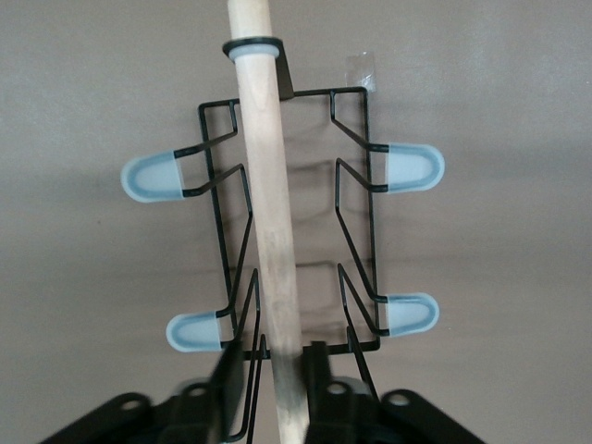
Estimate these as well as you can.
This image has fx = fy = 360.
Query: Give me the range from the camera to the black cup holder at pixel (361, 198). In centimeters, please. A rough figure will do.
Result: 30 centimeters or so.
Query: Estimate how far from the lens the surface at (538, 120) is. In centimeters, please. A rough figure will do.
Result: Around 29 centimeters.
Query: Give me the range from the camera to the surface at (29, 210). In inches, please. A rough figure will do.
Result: Looks like 12 inches.
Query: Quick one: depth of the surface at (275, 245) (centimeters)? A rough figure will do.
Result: It's roughly 13 centimeters from the lens.
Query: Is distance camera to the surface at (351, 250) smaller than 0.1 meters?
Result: nope
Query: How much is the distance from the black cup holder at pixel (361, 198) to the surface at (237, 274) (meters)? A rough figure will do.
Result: Roughly 0.13 meters.
